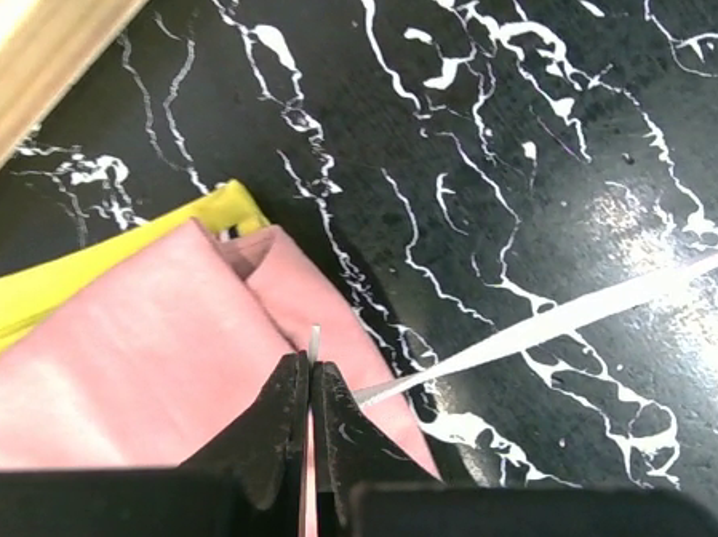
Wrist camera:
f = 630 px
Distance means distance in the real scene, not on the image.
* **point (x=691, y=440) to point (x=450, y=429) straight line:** 0.096 metres
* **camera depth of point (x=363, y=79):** 0.276 metres
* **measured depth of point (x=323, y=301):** 0.237 metres
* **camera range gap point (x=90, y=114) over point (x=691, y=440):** 0.050 metres
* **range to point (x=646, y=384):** 0.256 metres
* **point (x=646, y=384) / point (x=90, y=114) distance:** 0.282 metres
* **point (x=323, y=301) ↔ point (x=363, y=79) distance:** 0.104 metres
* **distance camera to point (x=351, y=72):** 0.277 metres
